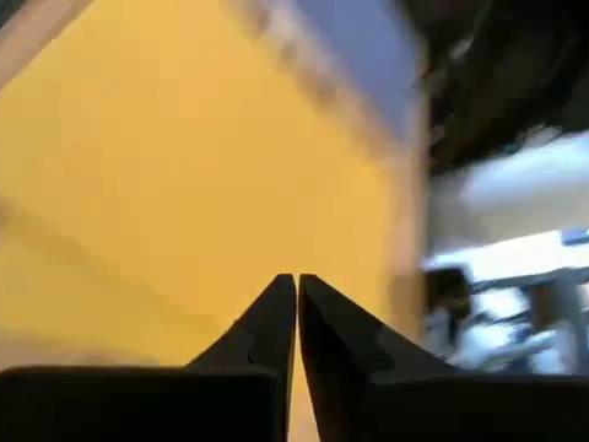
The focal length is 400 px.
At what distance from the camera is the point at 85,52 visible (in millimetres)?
200

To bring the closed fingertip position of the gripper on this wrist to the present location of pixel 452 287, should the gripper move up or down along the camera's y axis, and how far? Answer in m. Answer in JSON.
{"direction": "down", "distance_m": 0.048}

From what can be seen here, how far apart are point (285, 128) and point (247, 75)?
5.1 centimetres

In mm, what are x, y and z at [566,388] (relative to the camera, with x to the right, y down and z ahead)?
(24, 15, 36)

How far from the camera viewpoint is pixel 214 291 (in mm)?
233

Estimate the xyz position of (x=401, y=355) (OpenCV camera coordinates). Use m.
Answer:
(0.017, 0.021, 0.063)

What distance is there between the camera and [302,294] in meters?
0.09

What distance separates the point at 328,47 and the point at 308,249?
21.3 cm

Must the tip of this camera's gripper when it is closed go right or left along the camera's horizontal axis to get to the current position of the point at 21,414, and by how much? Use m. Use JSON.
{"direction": "left", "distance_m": 0.024}

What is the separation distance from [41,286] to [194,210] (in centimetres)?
9.5

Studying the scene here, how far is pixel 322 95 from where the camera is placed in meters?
0.38

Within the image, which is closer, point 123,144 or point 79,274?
point 79,274

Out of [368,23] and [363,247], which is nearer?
[363,247]

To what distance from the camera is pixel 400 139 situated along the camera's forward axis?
1.578ft

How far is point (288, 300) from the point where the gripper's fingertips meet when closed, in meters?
0.03

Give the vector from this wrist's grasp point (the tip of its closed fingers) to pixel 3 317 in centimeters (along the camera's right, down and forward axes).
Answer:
(-11.8, 1.8, 3.9)

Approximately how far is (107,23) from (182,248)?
0.13 meters

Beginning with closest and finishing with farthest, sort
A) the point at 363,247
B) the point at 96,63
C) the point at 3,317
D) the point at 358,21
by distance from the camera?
the point at 3,317, the point at 96,63, the point at 363,247, the point at 358,21

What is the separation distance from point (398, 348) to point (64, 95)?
0.20m

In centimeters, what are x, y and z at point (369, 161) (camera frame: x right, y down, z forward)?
(7.7, -6.2, 42.1)

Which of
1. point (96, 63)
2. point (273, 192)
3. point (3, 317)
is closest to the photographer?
point (3, 317)

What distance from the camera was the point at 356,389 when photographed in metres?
0.06

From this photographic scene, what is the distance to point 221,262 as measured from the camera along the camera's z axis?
242 mm

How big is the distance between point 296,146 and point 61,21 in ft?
0.61

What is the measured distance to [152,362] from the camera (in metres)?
0.19

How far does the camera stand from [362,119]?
421 mm

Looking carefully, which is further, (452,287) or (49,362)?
(452,287)
